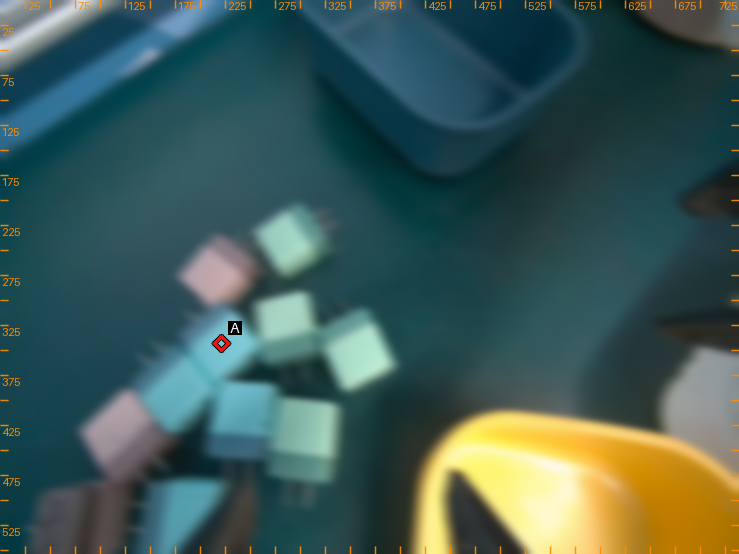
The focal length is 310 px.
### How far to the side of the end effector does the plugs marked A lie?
Looks like 3.5 in left.

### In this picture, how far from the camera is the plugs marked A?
The camera is 8.3 in from the plugs marked A.

